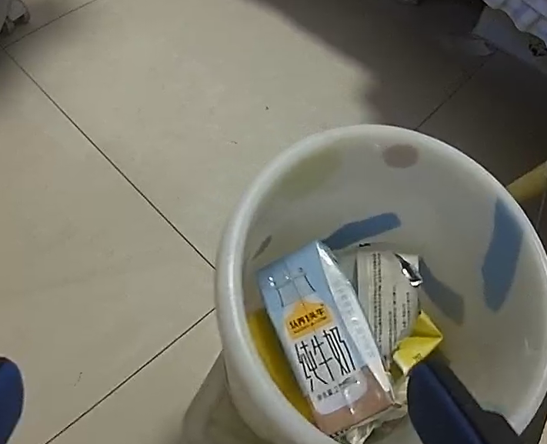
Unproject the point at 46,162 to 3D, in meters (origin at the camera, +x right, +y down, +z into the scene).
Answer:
(-0.300, -0.081, 0.576)

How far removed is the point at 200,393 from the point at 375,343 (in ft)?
0.50

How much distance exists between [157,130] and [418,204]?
1.410ft

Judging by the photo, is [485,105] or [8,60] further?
[485,105]

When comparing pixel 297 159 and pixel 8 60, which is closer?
pixel 297 159

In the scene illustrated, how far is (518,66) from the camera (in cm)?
83.4

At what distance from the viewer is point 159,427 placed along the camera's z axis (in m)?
0.44

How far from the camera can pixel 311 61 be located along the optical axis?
0.74 m

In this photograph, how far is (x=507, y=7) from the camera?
0.54m

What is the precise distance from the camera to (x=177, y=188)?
1.910 feet

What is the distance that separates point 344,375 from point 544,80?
2.798ft

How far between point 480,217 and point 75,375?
41.3cm

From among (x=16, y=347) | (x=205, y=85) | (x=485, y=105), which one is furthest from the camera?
(x=485, y=105)

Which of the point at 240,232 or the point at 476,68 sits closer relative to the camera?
the point at 240,232

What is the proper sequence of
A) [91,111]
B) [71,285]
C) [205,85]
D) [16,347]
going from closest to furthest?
[16,347] → [71,285] → [91,111] → [205,85]

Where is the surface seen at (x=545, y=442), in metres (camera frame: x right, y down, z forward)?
(0.132, 0.101, 0.179)

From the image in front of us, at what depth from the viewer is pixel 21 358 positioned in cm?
44.7

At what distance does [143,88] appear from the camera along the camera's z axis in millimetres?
662

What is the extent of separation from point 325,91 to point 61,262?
0.45 m

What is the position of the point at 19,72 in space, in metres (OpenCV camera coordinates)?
(-0.400, -0.244, 0.653)

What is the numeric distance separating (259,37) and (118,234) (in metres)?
0.42

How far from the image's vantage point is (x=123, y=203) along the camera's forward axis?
56.1 cm

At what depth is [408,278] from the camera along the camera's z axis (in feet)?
1.00
